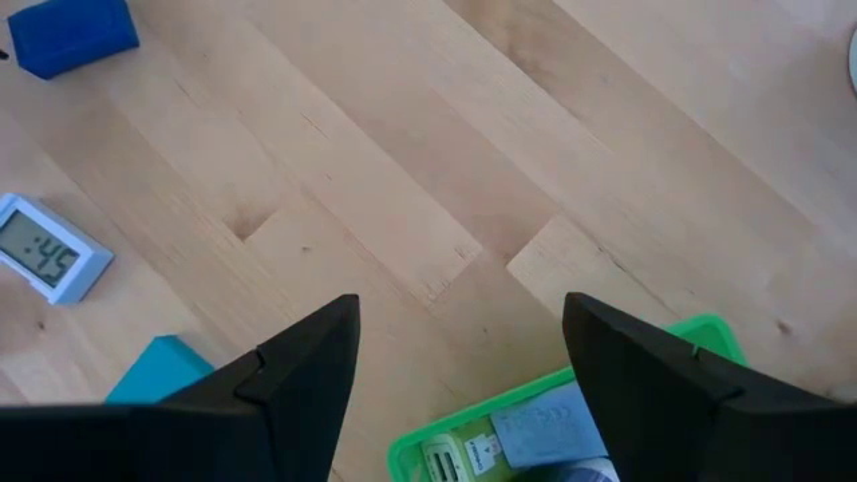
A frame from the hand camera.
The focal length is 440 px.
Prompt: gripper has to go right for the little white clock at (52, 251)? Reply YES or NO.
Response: NO

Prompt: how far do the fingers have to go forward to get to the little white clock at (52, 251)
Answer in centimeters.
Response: 12.1 cm

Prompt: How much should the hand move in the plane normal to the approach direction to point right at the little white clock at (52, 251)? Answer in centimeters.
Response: 21.4 cm to the left / 3.2 cm down

